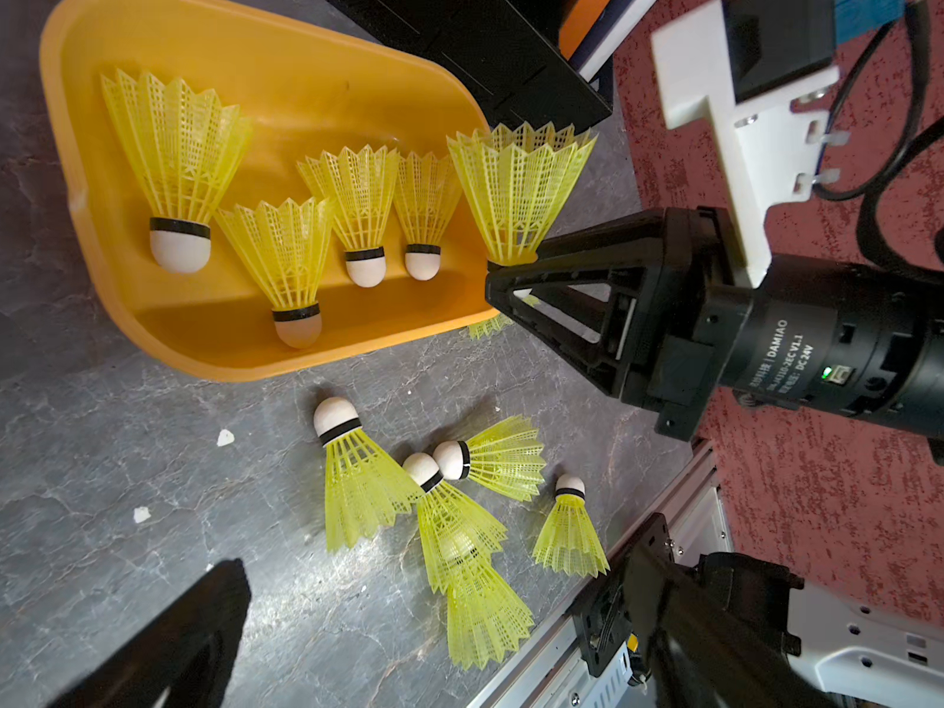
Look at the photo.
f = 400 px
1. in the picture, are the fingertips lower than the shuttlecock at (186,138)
yes
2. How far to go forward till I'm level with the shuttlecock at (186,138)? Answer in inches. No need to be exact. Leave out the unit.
6
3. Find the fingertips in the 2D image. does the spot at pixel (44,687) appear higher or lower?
lower
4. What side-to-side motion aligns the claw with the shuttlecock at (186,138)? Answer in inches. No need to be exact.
left by 5
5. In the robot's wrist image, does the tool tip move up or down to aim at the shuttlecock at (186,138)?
up
